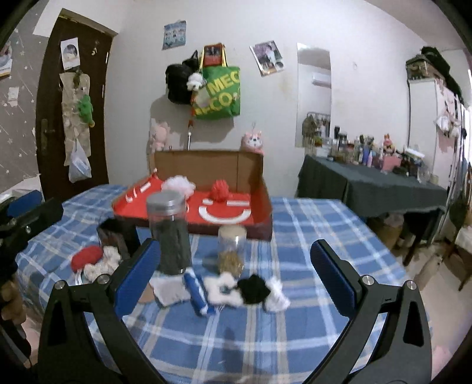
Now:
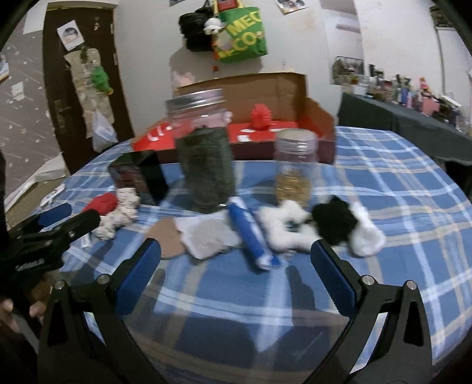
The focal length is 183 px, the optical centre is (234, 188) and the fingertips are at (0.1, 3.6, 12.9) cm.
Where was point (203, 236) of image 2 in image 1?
[167, 292]
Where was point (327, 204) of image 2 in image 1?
[248, 280]
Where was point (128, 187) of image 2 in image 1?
[112, 246]
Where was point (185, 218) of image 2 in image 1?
[156, 277]
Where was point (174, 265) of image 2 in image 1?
[148, 307]
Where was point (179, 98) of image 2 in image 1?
[157, 204]
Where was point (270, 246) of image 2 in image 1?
[209, 302]
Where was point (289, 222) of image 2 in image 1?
[223, 287]
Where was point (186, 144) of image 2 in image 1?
[157, 228]
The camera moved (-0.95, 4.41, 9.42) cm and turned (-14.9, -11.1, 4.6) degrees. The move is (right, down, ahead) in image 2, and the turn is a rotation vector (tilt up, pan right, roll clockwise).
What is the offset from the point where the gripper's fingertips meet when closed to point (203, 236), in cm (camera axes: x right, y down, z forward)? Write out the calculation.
Same point in image 1: (167, 292)
Lens distortion: too large to triangulate
Depth by eye ≈ 15.5 cm
Right of the camera ≈ -2.7 cm
Down from the camera ≈ 4.3 cm
From the fingertips = (right, down, depth) − fingertips = (-2.7, 4.3, 15.5) − (0.1, 3.6, 12.9) = (-2.8, 0.7, 2.6) cm
Is that point where the fingertips would close? no
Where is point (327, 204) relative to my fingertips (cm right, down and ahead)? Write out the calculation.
Same point in image 1: (248, 280)
Lens distortion: too large to triangulate
Depth by eye ≈ 14.7 cm
Right of the camera ≈ 8.3 cm
Down from the camera ≈ 1.4 cm
From the fingertips = (right, down, depth) − fingertips = (8.3, 1.4, 14.7) − (0.1, 3.6, 12.9) = (8.2, -2.2, 1.8) cm
Is that point where the fingertips would close? no
